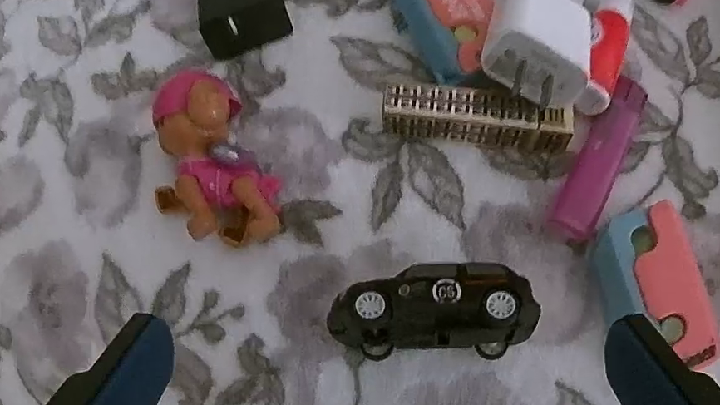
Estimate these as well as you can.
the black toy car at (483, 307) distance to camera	16.4 cm
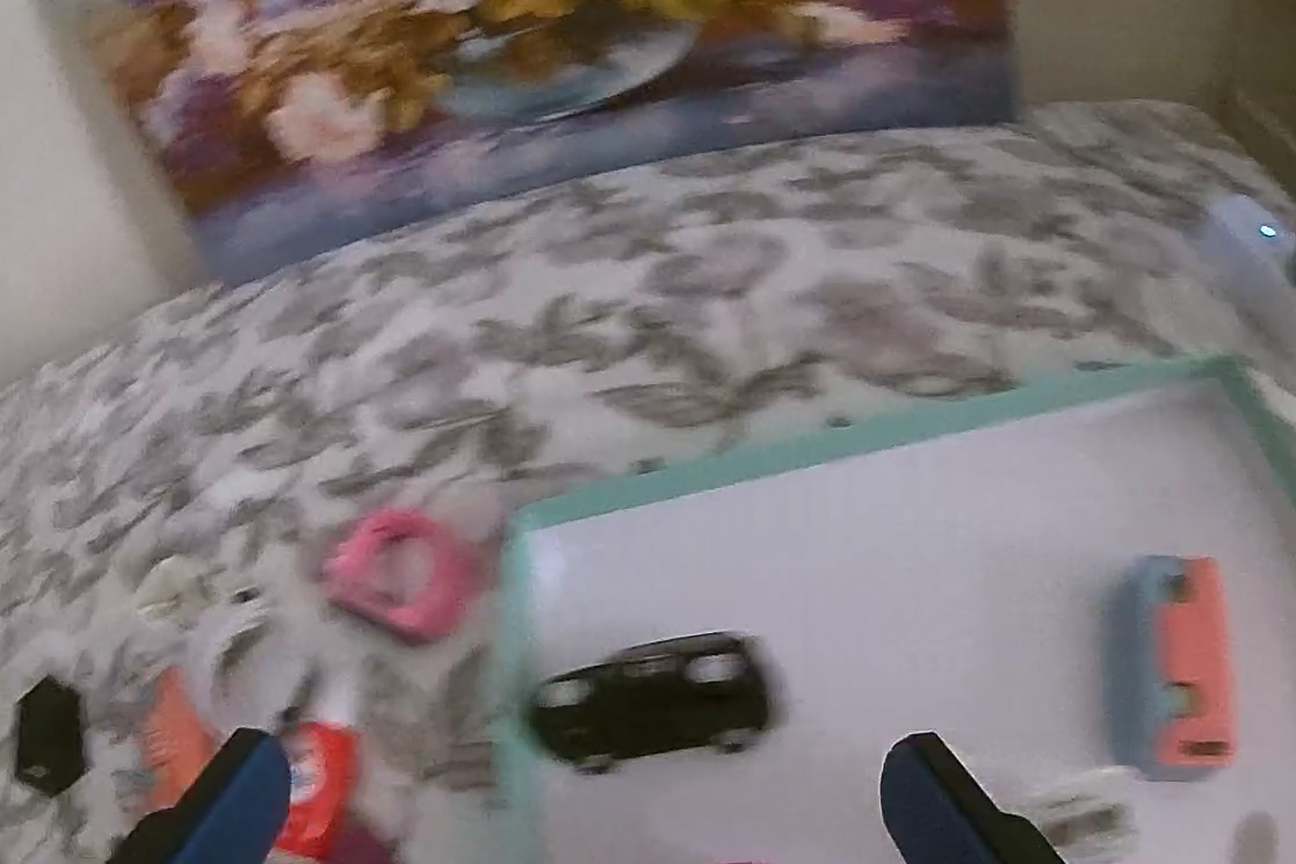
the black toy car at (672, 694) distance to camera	19.7 cm
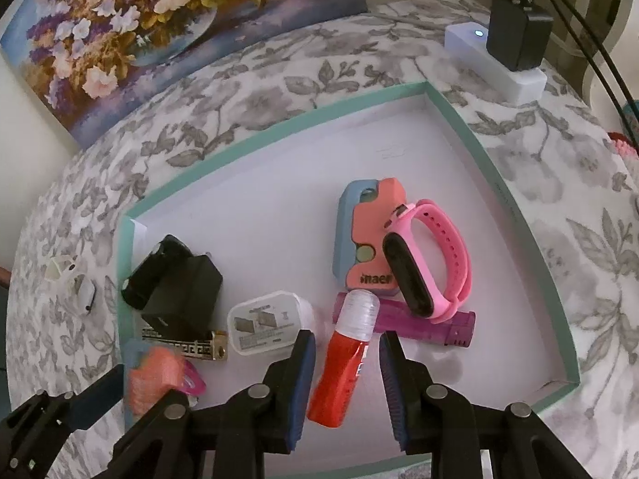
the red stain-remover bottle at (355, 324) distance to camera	13.6 cm
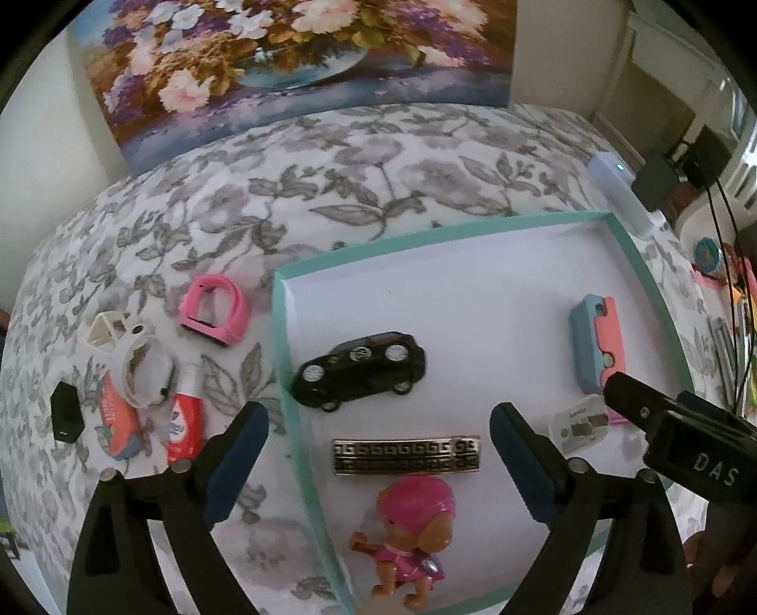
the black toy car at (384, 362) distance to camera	14.7 cm
